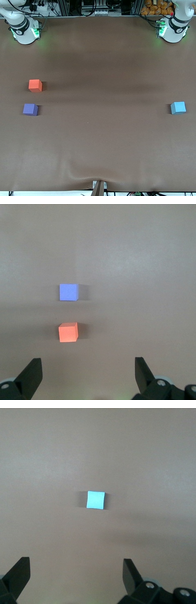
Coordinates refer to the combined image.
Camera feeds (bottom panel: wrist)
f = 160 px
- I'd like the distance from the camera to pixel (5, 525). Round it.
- 62 cm.
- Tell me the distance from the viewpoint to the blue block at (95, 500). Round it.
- 56 cm.
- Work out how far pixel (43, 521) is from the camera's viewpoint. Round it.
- 62 cm.
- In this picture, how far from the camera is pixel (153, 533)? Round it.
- 64 cm.
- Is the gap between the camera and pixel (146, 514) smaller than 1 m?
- Yes.
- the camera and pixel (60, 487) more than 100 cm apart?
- No.
